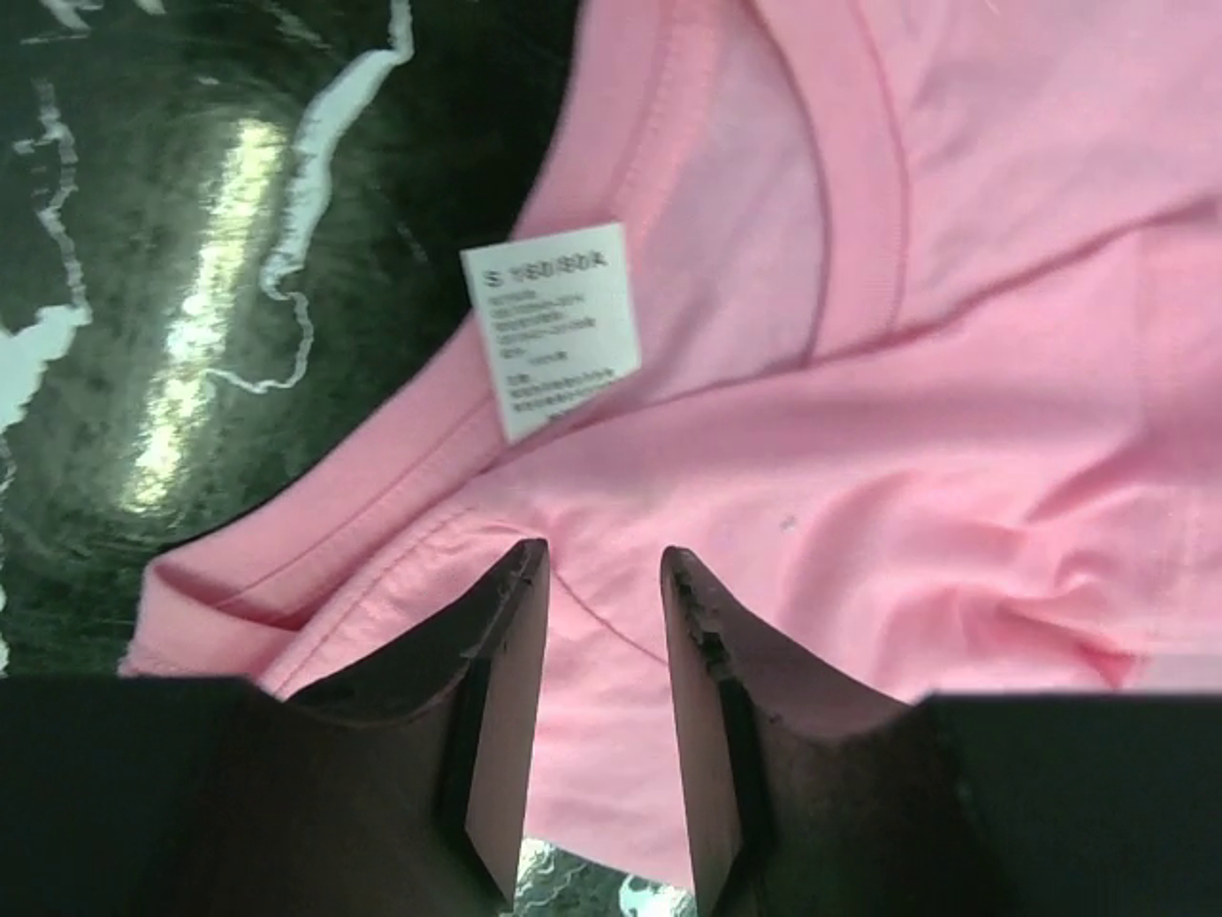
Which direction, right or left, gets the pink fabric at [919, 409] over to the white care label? left
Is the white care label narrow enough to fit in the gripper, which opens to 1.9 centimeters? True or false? false
